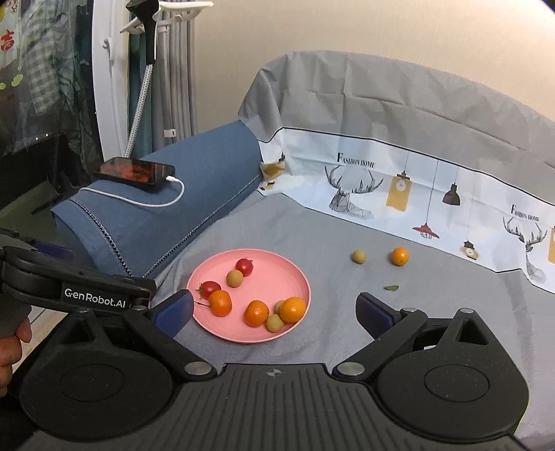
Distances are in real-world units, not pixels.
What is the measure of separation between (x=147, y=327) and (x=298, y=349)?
0.311 metres

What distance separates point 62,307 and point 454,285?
0.603 m

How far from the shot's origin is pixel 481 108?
20.55 inches

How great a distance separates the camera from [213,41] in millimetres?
867

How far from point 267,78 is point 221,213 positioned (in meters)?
0.462

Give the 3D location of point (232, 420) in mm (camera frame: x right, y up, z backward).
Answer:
(-8, -37, -41)

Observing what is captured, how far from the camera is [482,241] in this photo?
0.559m

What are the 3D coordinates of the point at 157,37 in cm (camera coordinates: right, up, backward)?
(-39.5, 65.1, -61.5)

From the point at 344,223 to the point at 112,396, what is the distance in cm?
61.9

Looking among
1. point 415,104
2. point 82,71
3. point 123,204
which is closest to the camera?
point 123,204

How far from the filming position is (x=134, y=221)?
359 millimetres

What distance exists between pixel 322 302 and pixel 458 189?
1.817ft

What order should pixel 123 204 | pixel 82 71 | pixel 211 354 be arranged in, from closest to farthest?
pixel 211 354
pixel 123 204
pixel 82 71

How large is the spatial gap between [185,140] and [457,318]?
655 mm

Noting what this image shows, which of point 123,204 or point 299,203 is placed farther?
point 299,203

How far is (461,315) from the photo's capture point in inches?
2.99

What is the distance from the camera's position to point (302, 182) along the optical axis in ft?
2.530

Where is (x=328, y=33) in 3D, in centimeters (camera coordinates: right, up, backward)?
(18.2, 68.8, -69.1)

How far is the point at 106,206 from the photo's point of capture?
34.1 cm

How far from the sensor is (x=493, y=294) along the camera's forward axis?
1.366 feet

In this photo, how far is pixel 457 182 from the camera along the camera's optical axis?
2.020 feet

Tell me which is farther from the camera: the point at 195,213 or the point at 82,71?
the point at 82,71
